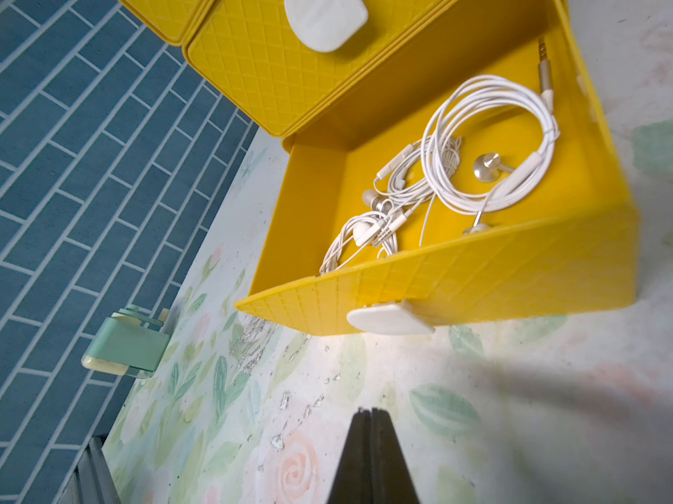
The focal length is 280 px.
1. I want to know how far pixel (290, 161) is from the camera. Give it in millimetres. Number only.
231
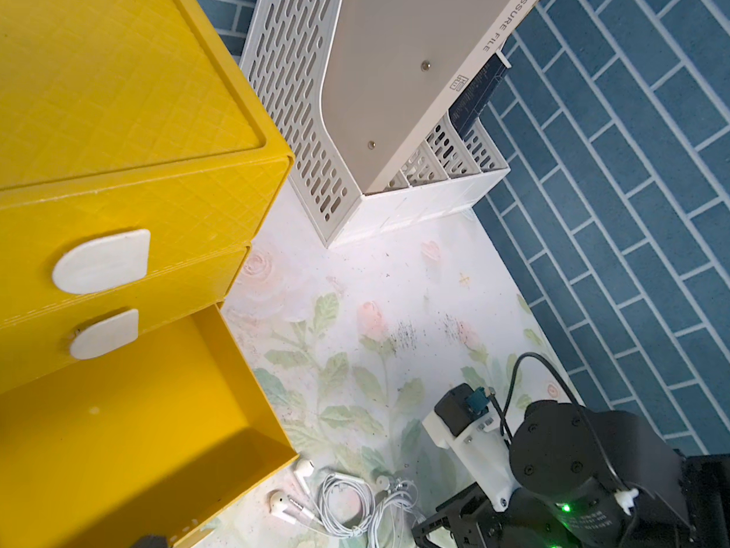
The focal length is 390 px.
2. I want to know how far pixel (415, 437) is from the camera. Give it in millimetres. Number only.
426
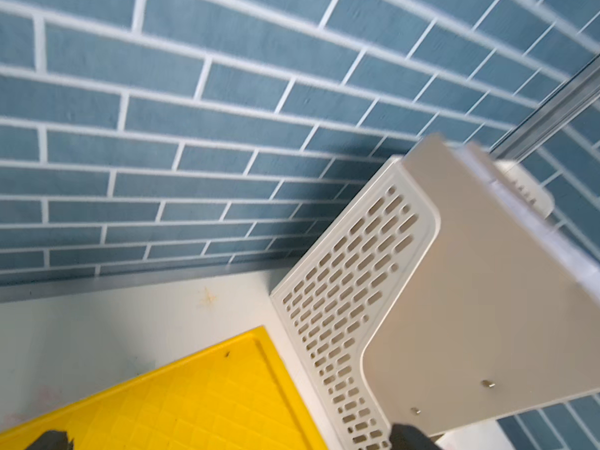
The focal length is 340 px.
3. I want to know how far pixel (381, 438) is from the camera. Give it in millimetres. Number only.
417
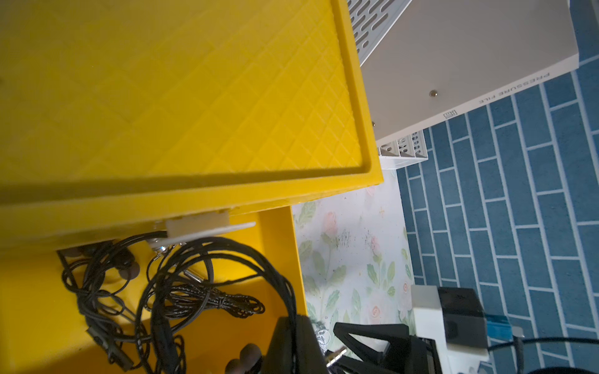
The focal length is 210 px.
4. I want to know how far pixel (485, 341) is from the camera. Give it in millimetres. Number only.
140
